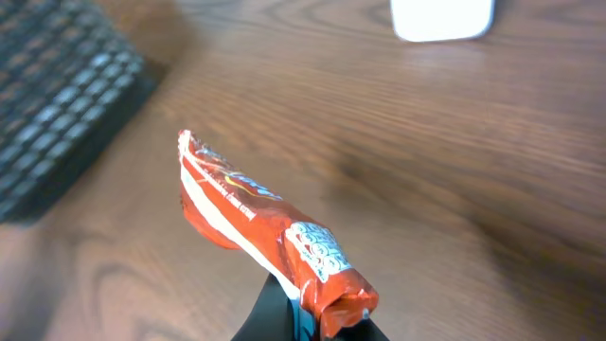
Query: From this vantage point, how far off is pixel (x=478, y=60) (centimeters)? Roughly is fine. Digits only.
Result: 31
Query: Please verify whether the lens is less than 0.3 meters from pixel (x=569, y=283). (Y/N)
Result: Y
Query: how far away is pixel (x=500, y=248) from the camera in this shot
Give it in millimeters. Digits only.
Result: 217
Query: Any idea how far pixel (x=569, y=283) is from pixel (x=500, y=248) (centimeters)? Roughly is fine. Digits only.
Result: 4
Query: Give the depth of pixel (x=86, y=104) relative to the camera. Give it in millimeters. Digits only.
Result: 461
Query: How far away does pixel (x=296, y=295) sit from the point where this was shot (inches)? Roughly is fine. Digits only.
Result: 3
